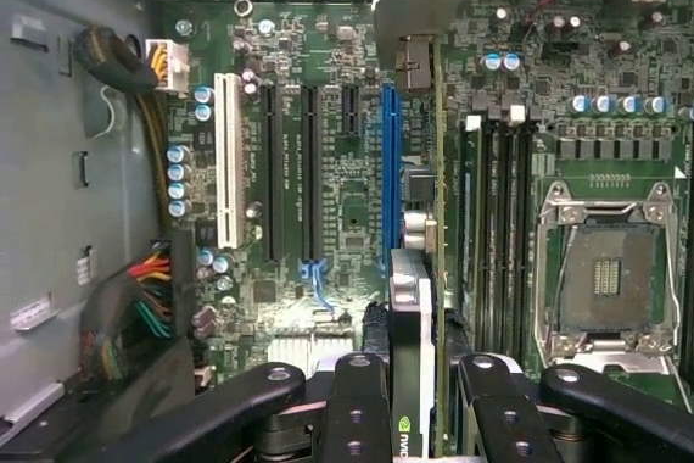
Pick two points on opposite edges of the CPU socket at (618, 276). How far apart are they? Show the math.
Real size ≈ 7.5 cm
Endpoints: (533, 275), (675, 278)
Apparent size = √((675 − 533)² + (278 − 275)²) = 142 px
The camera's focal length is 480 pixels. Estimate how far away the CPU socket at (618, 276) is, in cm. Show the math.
Depth = focal length × real size / apparent size = 480 × 7.5 / 142 = 25.4 cm
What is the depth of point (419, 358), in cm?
12.9
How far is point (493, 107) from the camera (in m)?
0.231
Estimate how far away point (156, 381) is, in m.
0.195
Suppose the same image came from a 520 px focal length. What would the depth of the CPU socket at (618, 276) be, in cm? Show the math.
Depth = focal length × real size / apparent size = 520 × 7.5 / 142 = 27.5 cm
